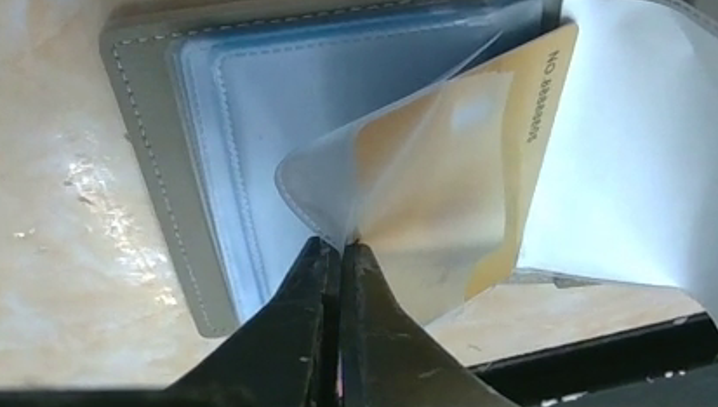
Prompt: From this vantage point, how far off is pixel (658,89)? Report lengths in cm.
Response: about 15.0 cm

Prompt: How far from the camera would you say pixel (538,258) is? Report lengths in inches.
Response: about 7.5 in

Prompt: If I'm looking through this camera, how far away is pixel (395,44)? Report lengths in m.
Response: about 0.143 m

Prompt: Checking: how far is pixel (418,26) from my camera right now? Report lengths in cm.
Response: about 14.1 cm

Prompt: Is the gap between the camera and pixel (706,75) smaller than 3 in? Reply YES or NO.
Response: NO

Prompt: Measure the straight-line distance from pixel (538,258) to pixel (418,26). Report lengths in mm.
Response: about 76 mm

